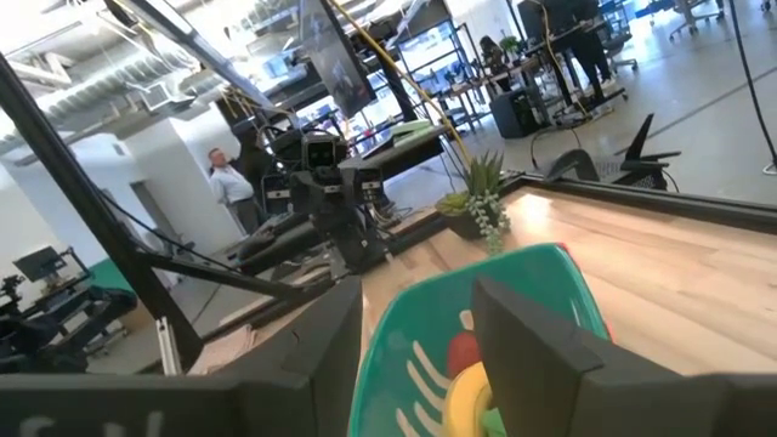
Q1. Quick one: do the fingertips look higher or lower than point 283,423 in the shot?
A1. Higher.

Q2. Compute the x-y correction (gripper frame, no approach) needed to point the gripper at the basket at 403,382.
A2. Right by 0.4 centimetres, then down by 17.8 centimetres.

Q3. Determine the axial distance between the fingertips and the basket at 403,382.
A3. 15.5 centimetres.

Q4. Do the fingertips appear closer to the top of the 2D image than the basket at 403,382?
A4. Yes.

